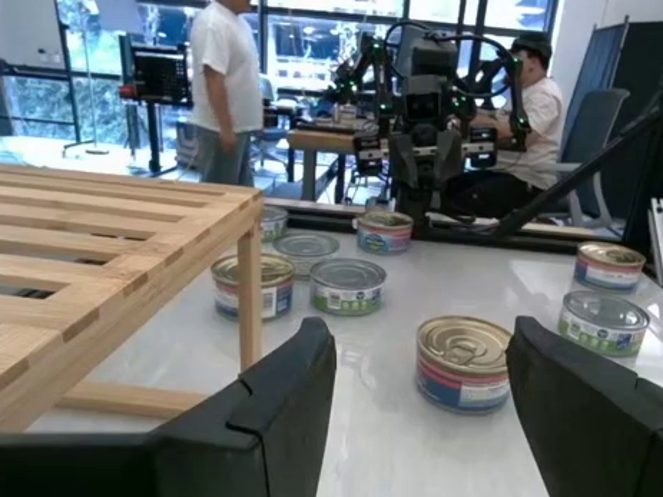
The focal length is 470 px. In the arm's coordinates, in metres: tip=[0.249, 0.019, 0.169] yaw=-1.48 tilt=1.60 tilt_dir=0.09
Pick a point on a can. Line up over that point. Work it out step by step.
Can: at (463, 377)
Spot straight below the gripper: below the picture
Offset right in the picture ≈ 0.059 m
Offset up in the picture ≈ 0.186 m
Picture right, in the arm's axes = (cos(yaw), sin(yaw)) = (cos(-1.48), sin(-1.48)) = (0.091, -0.996)
Picture up, in the arm's axes = (-sin(yaw), cos(yaw)) = (0.996, 0.091)
Move = offset right · picture right + offset up · picture up = 0.059 · (0.091, -0.996) + 0.186 · (0.996, 0.091) = (0.191, -0.042) m
New position = tip + move = (0.249, 0.019) + (0.191, -0.042) = (0.440, -0.023) m
Length of the move = √(0.191² + (-0.042)²) = 0.196 m
Lined up already (within 0.02 m)? 0.196 ≥ 0.02, so no
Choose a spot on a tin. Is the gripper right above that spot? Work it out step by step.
Tin: at (348, 280)
Spot straight below the gripper: below the picture
Offset right in the picture ≈ -0.031 m
Offset up in the picture ≈ 0.337 m
Picture right, in the arm's axes = (cos(yaw), sin(yaw)) = (cos(-1.48), sin(-1.48)) = (0.091, -0.996)
Picture up, in the arm's axes = (-sin(yaw), cos(yaw)) = (0.996, 0.091)
Move = offset right · picture right + offset up · picture up = -0.031 · (0.091, -0.996) + 0.337 · (0.996, 0.091) = (0.333, 0.062) m
New position = tip + move = (0.249, 0.019) + (0.333, 0.062) = (0.582, 0.081) m
Length of the move = √(0.333² + 0.062²) = 0.339 m
Lined up (within 0.02 m)? 0.339 ≥ 0.02, so no
